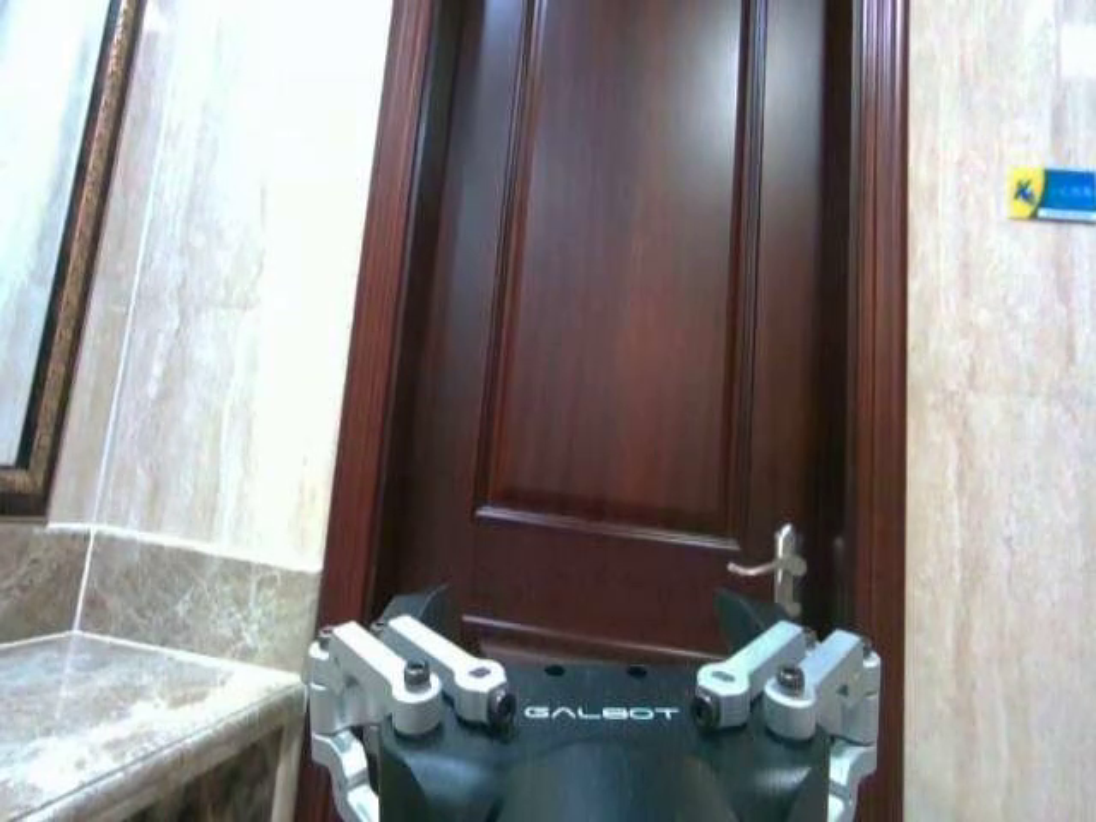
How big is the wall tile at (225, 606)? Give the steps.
Real size ≈ 35.6 cm
Edge pixels: (87, 580), (313, 623)
Size in pixels = √((313 − 87)² + (623 − 580)²) = 230 px
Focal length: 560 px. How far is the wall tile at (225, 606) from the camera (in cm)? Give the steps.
Depth = focal length × real size / size in pixels = 560 × 35.6 / 230 = 86.7 cm
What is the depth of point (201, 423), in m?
0.880
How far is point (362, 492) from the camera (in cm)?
83.5
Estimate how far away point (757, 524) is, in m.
0.903
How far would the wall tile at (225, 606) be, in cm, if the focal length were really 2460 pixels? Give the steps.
Depth = focal length × real size / size in pixels = 2460 × 35.6 / 230 = 380.8 cm
